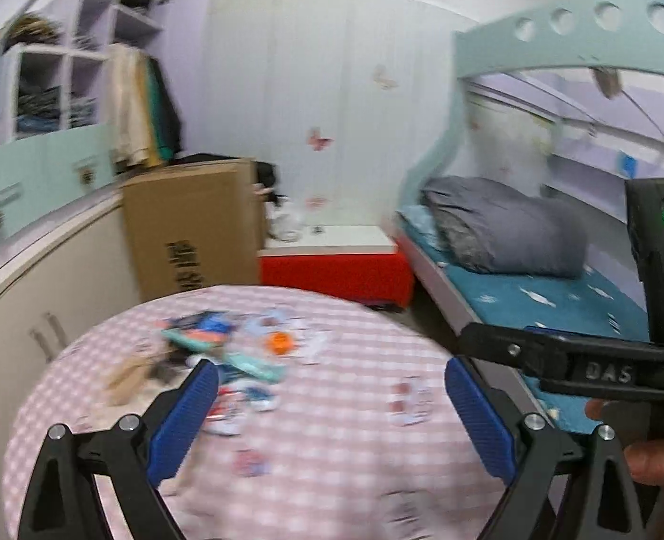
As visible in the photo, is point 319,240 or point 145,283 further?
point 319,240

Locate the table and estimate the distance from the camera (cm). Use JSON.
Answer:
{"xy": [352, 461], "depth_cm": 21.3}

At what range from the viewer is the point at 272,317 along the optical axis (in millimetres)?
394

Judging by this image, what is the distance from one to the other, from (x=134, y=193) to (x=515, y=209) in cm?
155.3

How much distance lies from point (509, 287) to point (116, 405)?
128.4 cm

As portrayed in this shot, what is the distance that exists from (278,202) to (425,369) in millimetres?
1256

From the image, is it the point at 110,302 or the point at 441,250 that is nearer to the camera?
the point at 110,302

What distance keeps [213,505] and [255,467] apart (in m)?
0.053

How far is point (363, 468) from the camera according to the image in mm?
207

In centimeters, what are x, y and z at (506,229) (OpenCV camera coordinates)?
(74.1, -17.9, 108.2)

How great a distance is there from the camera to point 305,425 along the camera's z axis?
0.809 feet

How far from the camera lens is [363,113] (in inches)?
55.23

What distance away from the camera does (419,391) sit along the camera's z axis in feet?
0.938

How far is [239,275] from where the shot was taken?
0.997 metres

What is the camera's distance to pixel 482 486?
178 millimetres

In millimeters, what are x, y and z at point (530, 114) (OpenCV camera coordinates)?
(1314, -1048, 1407)

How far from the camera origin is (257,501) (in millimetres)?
173

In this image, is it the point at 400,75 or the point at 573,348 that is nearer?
the point at 573,348
